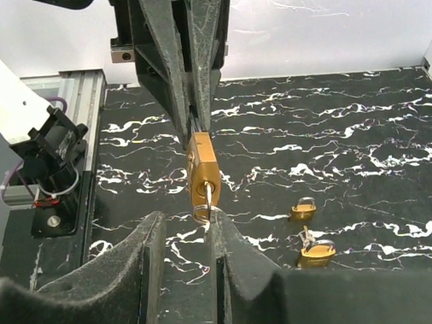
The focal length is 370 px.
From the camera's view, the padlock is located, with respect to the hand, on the right.
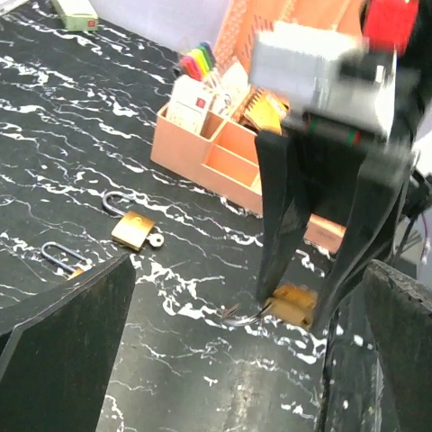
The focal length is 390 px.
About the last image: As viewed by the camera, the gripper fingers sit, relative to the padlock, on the right.
